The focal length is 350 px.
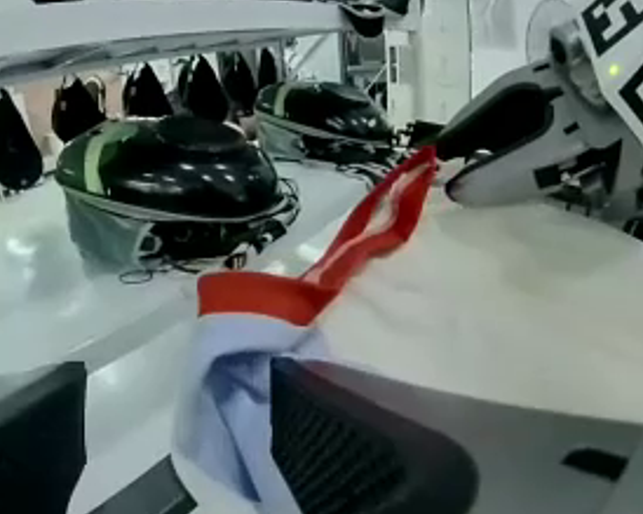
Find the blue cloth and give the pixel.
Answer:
(238, 407)

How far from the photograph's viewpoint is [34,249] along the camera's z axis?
608 millimetres

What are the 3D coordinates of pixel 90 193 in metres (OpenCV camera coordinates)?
(-0.382, -0.099, 0.505)

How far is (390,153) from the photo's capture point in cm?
111.9

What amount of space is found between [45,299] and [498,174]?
2.074 feet

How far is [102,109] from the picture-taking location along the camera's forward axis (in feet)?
2.71

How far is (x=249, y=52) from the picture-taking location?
129.1cm

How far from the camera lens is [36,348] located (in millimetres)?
391

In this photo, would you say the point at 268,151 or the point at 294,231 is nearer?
the point at 294,231

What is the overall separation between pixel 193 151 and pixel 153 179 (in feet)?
0.28

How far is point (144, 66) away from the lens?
0.91 m

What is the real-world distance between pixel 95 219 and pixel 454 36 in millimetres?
3996

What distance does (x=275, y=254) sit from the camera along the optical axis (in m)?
0.67

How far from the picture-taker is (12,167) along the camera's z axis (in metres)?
0.65

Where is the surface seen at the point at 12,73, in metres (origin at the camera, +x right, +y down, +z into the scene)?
(-0.695, -0.425, 0.541)

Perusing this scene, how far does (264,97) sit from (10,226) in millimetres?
862

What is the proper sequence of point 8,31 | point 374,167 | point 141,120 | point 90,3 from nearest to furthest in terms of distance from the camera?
point 8,31, point 90,3, point 141,120, point 374,167

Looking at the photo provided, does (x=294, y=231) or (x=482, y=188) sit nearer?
(x=482, y=188)
